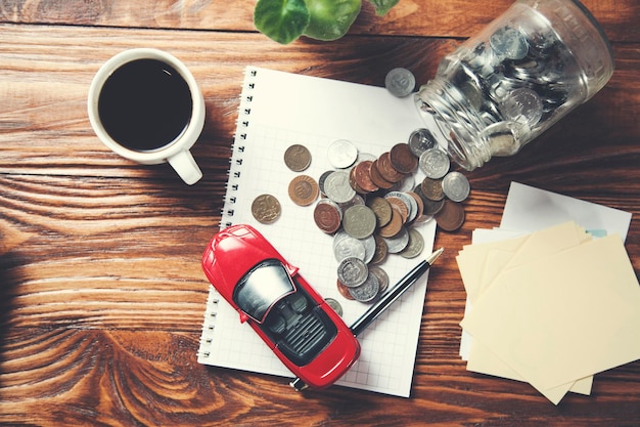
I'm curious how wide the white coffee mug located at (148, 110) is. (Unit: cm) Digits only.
7.2
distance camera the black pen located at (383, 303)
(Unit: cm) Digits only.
61.5
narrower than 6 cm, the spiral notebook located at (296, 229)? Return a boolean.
false
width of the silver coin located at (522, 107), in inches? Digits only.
1.0
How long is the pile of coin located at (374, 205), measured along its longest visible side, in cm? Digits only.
14.7
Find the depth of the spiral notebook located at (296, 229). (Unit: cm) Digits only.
62.5
